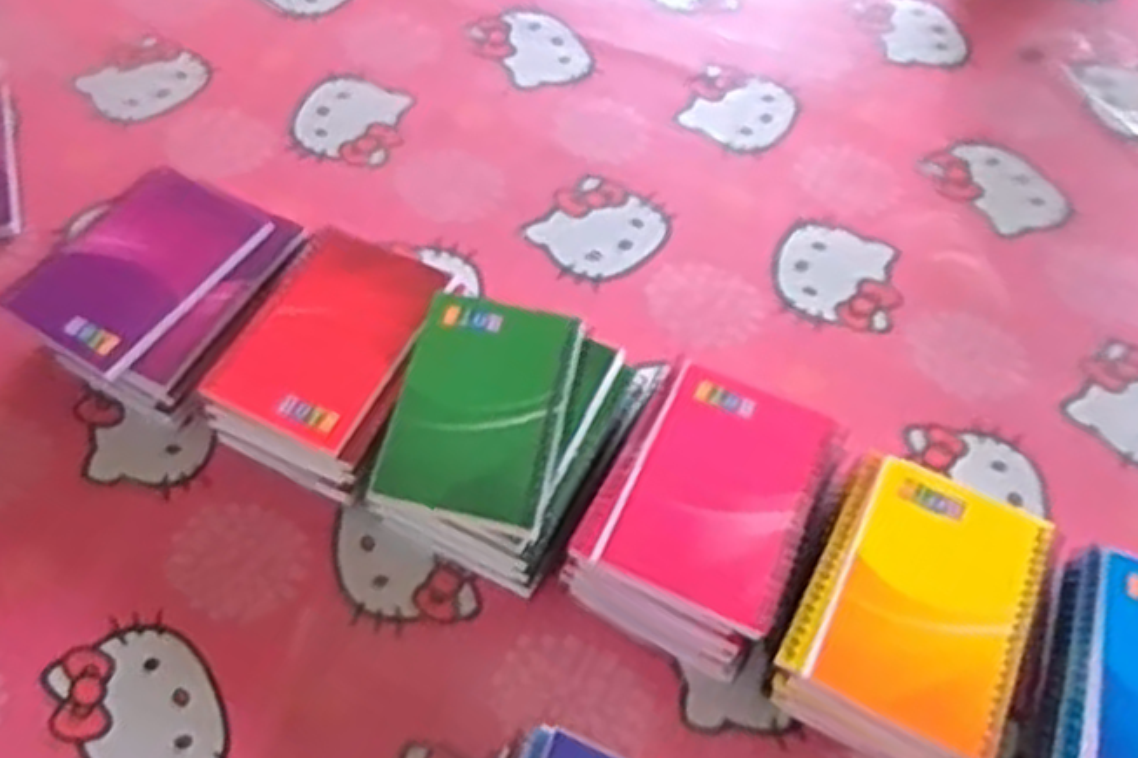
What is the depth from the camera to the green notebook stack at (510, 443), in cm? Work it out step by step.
Edge pixels: (574, 318), (435, 556)
Actual span across the view ≈ 14.1 cm
Span in pixels = √((574 - 435)² + (556 - 318)²) = 276 px
Focal length ≈ 1230 px
Depth = focal length × actual span / span in pixels = 1230 × 14.1 / 276 = 62.8 cm
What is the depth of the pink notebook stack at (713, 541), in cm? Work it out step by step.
Edge pixels: (775, 394), (638, 640)
Actual span across the view ≈ 13.9 cm
Span in pixels = √((775 - 638)² + (640 - 394)²) = 282 px
Depth = focal length × actual span / span in pixels = 1230 × 13.9 / 282 = 60.6 cm
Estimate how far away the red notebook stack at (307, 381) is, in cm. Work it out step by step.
Edge pixels: (375, 244), (264, 465)
Actual span across the view ≈ 13.2 cm
Span in pixels = √((375 - 264)² + (465 - 244)²) = 247 px
Depth = focal length × actual span / span in pixels = 1230 × 13.2 / 247 = 65.7 cm
